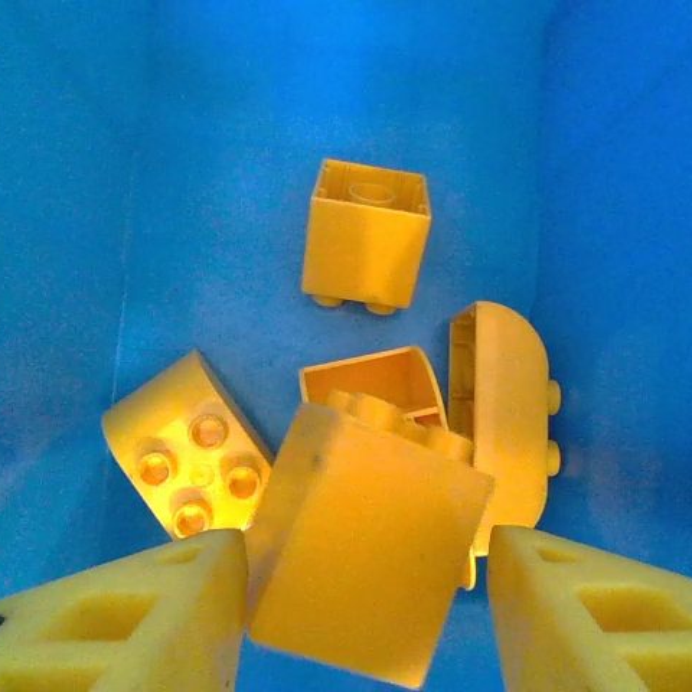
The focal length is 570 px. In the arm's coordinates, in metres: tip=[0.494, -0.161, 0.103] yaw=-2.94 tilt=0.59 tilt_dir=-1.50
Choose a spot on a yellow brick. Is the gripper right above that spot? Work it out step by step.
Yellow brick: at (361, 534)
Going straight down, the gripper lands at: (364, 558)
Error right in the picture ≈ -0.001 m
Error up in the picture ≈ 0.004 m
Picture right, in the arm's axes = (cos(yaw), sin(yaw)) = (cos(-2.94), sin(-2.94)) = (-0.980, -0.200)
Picture up, in the arm's axes = (-sin(yaw), cos(yaw)) = (0.200, -0.980)
Move = error right × picture right + error up × picture up = -0.001 × (-0.980, -0.200) + 0.004 × (0.200, -0.980) = (0.002, -0.004) m
New position = tip + move = (0.494, -0.161) + (0.002, -0.004) = (0.496, -0.165) m
Length of the move = √(0.002² + (-0.004)²) = 0.004 m
Lined up (within 0.02 m)? 0.004 < 0.02, so yes
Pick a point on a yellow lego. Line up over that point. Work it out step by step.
Yellow lego: at (368, 212)
Going straight down, the gripper lands at: (364, 558)
Error right in the picture ≈ 0.004 m
Error up in the picture ≈ 0.077 m
Picture right, in the arm's axes = (cos(yaw), sin(yaw)) = (cos(-2.94), sin(-2.94)) = (-0.980, -0.200)
Picture up, in the arm's axes = (-sin(yaw), cos(yaw)) = (0.200, -0.980)
Move = error right × picture right + error up × picture up = 0.004 × (-0.980, -0.200) + 0.077 × (0.200, -0.980) = (0.011, -0.076) m
New position = tip + move = (0.494, -0.161) + (0.011, -0.076) = (0.505, -0.237) m
Length of the move = √(0.011² + (-0.076)²) = 0.077 m
Already lined up (within 0.02 m)? 0.077 ≥ 0.02, so no
